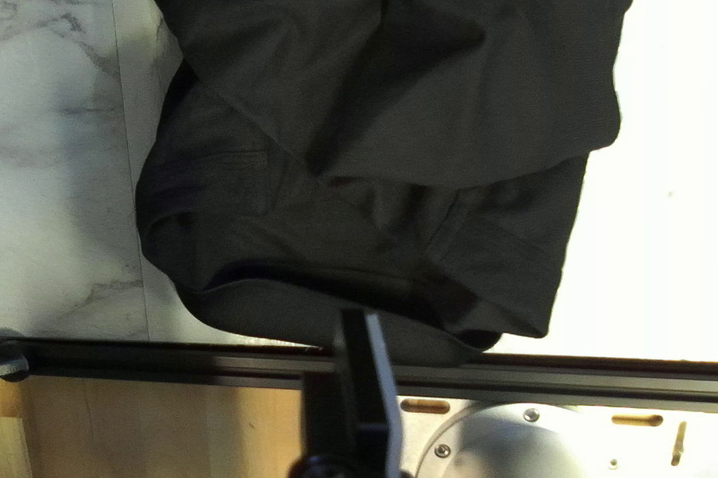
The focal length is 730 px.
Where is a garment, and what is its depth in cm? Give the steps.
Location: (386, 120)
Endpoints: (146, 163), (585, 163)
Size in the image = 585 - 146 = 439 px
Real size ~ 21.1 cm
Depth = focal length * real size / size in the image = 730 * 21.1 / 439 = 35.1 cm
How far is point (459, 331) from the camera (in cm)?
38.5
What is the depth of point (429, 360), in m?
0.401
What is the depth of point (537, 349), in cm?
41.2
